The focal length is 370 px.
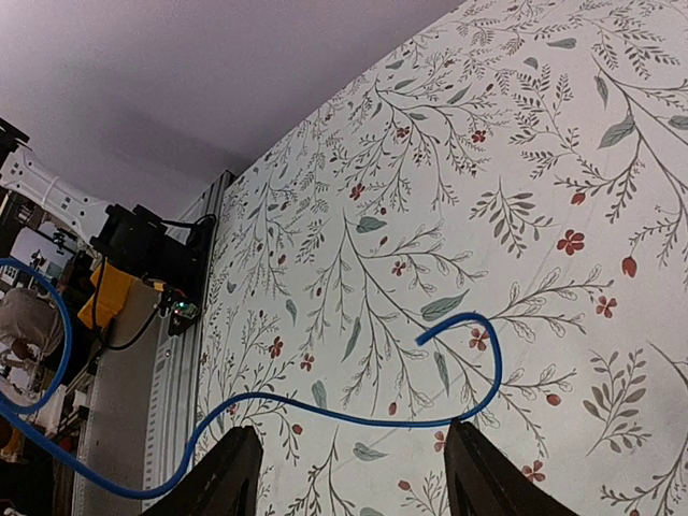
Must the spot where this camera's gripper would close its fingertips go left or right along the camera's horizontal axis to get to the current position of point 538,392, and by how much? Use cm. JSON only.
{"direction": "right", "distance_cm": 9.8}

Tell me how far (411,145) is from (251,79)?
34.3 cm

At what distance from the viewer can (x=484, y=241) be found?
0.229 metres

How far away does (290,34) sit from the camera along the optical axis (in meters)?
0.480

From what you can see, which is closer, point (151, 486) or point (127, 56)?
point (151, 486)

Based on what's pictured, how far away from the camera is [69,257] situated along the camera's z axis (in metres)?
3.129

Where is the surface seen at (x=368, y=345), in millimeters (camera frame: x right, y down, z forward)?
(16, 63, 252)

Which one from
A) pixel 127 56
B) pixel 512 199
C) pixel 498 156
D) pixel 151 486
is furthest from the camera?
pixel 127 56

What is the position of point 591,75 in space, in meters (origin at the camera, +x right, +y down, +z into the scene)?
(0.196, -0.144, 0.222)

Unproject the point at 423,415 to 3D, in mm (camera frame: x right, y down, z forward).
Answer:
(46, 94, 200)

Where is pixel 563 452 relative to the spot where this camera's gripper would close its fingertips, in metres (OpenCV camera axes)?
(0.104, 0.043, 0.045)

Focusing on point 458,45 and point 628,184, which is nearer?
point 628,184

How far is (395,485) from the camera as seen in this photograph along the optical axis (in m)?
0.186

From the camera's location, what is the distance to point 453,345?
0.688 ft

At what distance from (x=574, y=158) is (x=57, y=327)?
3078 millimetres

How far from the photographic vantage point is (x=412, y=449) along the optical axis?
192 mm

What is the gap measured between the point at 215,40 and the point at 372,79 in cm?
25.2

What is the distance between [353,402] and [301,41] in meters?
0.500

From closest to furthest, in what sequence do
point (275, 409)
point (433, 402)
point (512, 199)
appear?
point (433, 402), point (512, 199), point (275, 409)

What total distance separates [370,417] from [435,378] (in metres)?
0.051

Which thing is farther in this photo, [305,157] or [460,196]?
[305,157]

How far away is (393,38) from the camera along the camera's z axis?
495mm

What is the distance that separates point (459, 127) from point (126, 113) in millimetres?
557

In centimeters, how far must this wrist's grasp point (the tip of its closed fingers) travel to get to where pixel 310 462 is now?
16.9

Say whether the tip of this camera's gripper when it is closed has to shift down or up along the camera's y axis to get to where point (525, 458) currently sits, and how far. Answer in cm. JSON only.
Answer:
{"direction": "down", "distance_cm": 4.9}

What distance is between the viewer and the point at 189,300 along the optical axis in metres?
0.448

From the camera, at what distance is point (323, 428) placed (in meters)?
0.240
